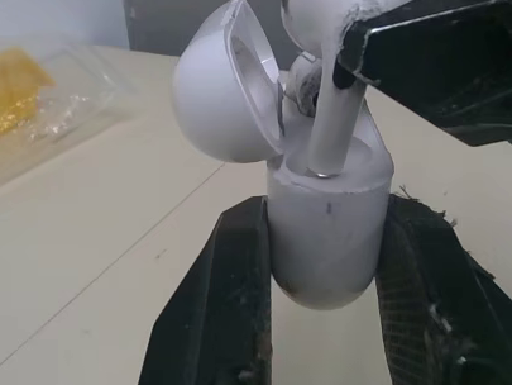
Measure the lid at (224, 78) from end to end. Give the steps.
Actual size ≈ 2.5 cm
Endpoints: (220, 8), (230, 161)
Size in the image = √((230 - 220)² + (161 - 8)²) = 153 px
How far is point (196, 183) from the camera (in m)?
0.406
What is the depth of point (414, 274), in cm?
6.8
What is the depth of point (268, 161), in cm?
8.0
